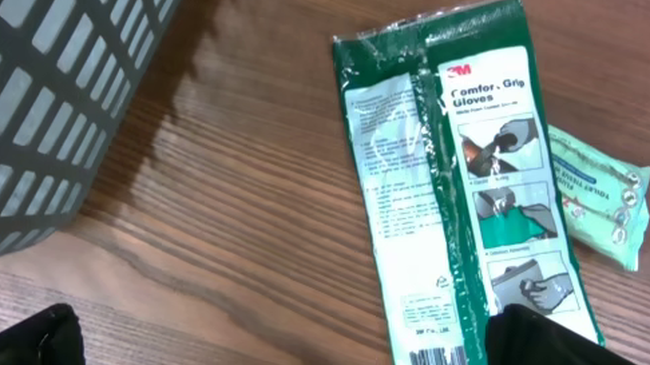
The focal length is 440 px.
For alignment with the green packet seen at 438,72, the direction of travel is right.
